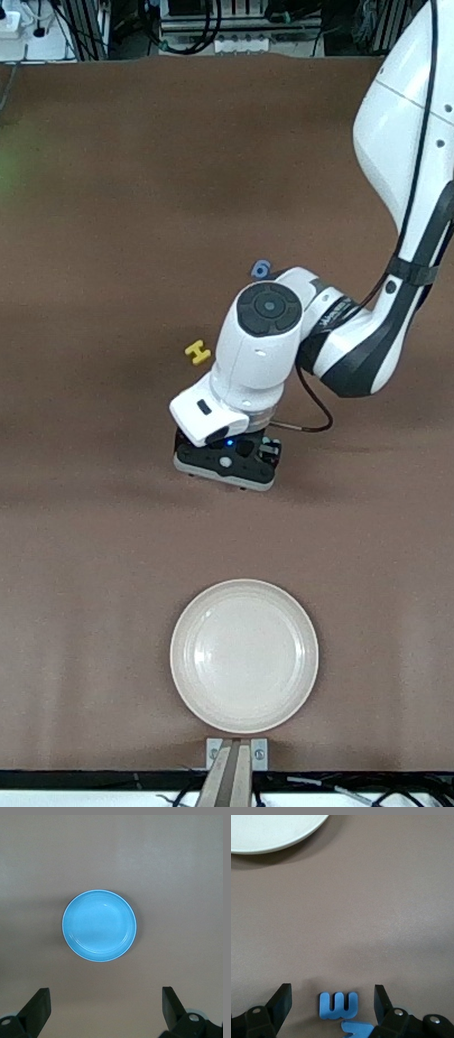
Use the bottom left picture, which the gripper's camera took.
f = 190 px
[INFO] the blue plate @ (98, 925) L-R distance from jaws: Left: 4.1 centimetres.
[INFO] fingertip approach distance the blue plate @ (98, 925): 36.4 centimetres.
[INFO] the blue plate @ (98, 925) offset above or below gripper aim (wrist camera): Up: 0.4 centimetres.
